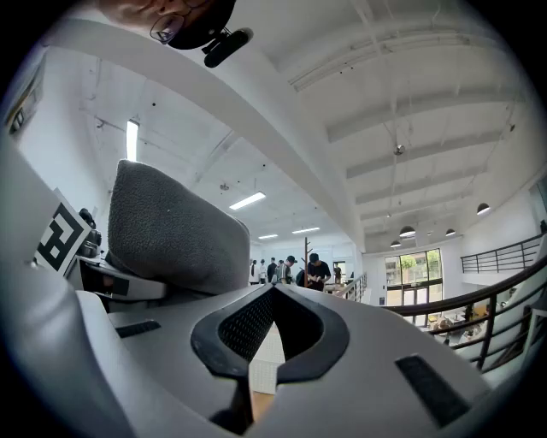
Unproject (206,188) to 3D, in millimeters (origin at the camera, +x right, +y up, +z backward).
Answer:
(-2225, 1006, -3812)

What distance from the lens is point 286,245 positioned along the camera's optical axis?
19.905 ft

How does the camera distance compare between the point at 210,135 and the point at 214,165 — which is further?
the point at 214,165

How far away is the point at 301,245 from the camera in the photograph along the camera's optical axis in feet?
19.202

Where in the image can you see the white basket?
[267,360]

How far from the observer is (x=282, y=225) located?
21.162ft

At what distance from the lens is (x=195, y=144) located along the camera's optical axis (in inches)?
83.75

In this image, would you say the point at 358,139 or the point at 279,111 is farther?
the point at 358,139

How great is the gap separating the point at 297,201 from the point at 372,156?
268.7cm

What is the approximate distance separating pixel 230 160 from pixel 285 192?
6.349 ft

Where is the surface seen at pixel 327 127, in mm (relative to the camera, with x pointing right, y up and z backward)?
(972, 1710, -2006)

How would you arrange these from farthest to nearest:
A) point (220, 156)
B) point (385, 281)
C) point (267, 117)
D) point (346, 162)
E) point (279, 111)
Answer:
point (385, 281) > point (346, 162) > point (220, 156) > point (279, 111) > point (267, 117)

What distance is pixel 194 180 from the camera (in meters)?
3.123

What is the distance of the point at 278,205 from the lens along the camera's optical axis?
487.7 centimetres

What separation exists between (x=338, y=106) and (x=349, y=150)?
3.671 ft

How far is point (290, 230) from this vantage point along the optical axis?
6.272 metres

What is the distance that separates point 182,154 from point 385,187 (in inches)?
222.88

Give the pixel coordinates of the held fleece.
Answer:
[170,227]

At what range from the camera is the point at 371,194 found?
375.1 centimetres
